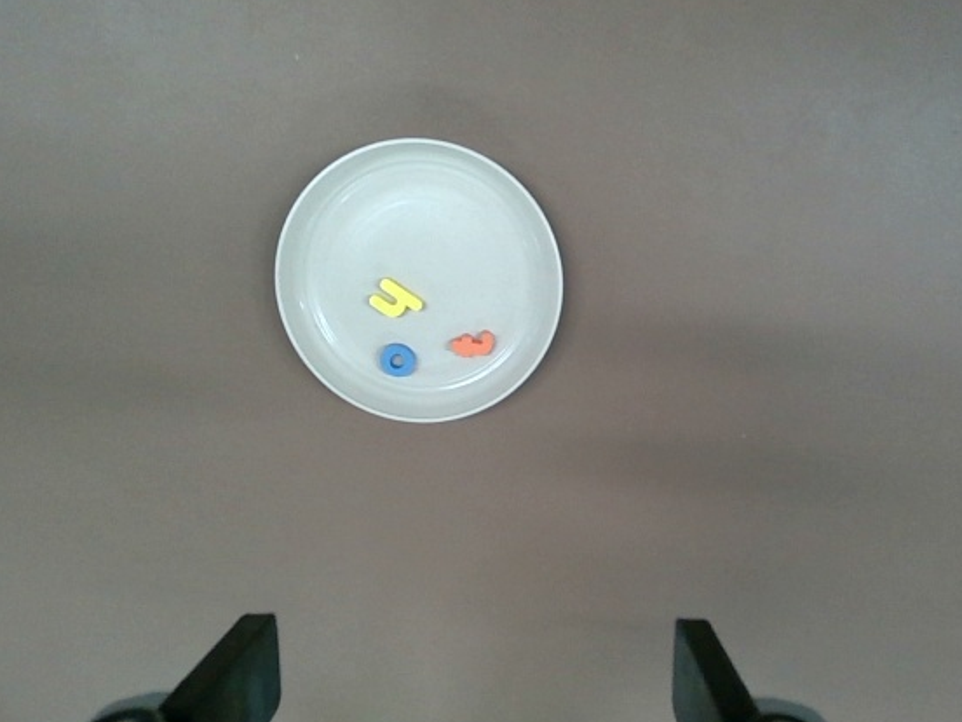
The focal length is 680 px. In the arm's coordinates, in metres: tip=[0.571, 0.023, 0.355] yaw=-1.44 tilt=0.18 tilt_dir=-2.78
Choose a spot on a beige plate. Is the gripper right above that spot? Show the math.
Beige plate: at (420, 196)
Going straight down, the gripper lands at: (487, 332)
Error right in the picture ≈ -0.044 m
Error up in the picture ≈ 0.097 m
Picture right, in the arm's axes = (cos(yaw), sin(yaw)) = (cos(-1.44), sin(-1.44)) = (0.130, -0.991)
Picture up, in the arm's axes = (-sin(yaw), cos(yaw)) = (0.991, 0.130)
Move = error right × picture right + error up × picture up = -0.044 × (0.130, -0.991) + 0.097 × (0.991, 0.130) = (0.090, 0.056) m
New position = tip + move = (0.571, 0.023) + (0.090, 0.056) = (0.661, 0.079) m
Length of the move = √(0.090² + 0.056²) = 0.106 m
Lined up (within 0.02 m)? 0.106 ≥ 0.02, so no
